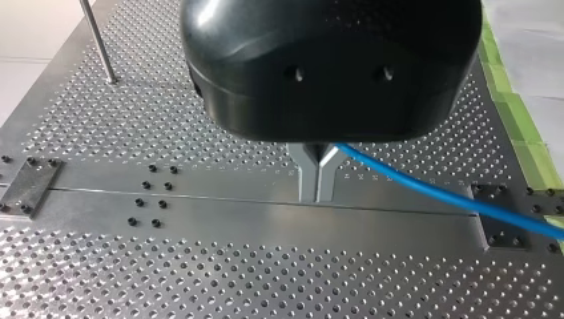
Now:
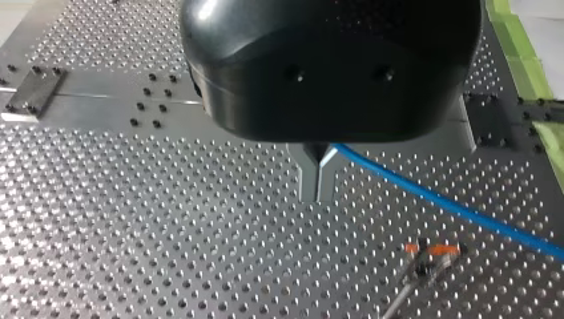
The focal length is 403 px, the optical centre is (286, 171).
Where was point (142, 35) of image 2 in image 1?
[143, 120]
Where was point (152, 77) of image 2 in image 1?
[152, 169]
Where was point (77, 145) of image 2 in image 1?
[72, 249]
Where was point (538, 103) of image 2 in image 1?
[547, 193]
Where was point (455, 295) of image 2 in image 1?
out of view
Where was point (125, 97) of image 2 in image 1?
[124, 192]
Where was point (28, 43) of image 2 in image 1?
[24, 129]
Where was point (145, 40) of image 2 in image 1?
[145, 126]
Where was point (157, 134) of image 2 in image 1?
[157, 235]
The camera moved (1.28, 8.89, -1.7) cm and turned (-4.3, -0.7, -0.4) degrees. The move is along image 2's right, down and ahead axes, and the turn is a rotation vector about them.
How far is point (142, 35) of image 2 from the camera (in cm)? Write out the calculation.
Match in image 1: (143, 120)
Lens distortion: small
Without the rotation = (143, 120) rotated by (4.3, 0.7, 0.4) degrees = (147, 88)
Disparity in y = 88 - 35 = 53 px
Pixels from centre = 88 - 171 = -83 px
Depth = (focal length × move down - pixels from centre × move ahead) / disparity = (403 × 8.89 - (-83) × (-1.7)) / 53 = (3582.67 - 141.1) / 53 = 3441.57 / 53 = 64.9 cm
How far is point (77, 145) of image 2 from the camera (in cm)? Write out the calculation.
Match in image 1: (72, 249)
Lens distortion: small
Without the rotation = (72, 249) rotated by (4.3, 0.7, 0.4) degrees = (80, 216)
Disparity in y = 216 - 145 = 71 px
Pixels from centre = 216 - 171 = 45 px
Depth = (focal length × move down - pixels from centre × move ahead) / disparity = (403 × 8.89 - 45 × (-1.7)) / 71 = (3582.67 - (-76.5)) / 71 = 3659.17 / 71 = 51.5 cm
